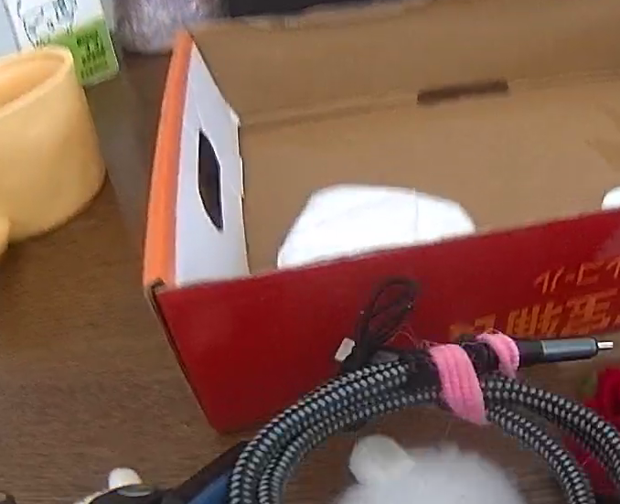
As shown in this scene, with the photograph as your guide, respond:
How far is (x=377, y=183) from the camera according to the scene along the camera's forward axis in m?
0.351

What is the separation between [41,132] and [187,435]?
18.8 cm

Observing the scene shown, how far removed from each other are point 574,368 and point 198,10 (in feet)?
1.441

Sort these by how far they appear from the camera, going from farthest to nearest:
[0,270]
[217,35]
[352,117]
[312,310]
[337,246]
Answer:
1. [352,117]
2. [217,35]
3. [0,270]
4. [337,246]
5. [312,310]

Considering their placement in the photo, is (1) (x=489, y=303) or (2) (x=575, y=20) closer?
(1) (x=489, y=303)

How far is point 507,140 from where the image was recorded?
36.9 centimetres

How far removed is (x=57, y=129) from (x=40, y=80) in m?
0.064

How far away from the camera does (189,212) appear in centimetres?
25.3

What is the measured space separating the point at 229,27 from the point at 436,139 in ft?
0.442

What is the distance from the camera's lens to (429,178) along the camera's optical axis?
1.145 feet

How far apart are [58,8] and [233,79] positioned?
19.7 cm

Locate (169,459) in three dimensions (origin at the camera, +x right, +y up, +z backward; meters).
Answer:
(-0.053, -0.073, -0.237)

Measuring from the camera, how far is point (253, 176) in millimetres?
372

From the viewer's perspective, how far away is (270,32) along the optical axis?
37.9 cm

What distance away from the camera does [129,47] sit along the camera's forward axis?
564 mm

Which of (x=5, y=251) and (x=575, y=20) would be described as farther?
(x=575, y=20)

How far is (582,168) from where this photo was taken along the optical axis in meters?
0.339

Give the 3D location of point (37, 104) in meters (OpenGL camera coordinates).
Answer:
(-0.145, 0.076, -0.333)

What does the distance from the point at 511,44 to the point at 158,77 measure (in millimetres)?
268

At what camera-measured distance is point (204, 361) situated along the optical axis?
21.3 cm

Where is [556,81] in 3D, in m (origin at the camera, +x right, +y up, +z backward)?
(0.157, 0.113, -0.415)

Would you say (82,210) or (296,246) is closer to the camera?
(296,246)

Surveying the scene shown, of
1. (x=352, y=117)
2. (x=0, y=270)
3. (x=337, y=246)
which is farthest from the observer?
(x=352, y=117)
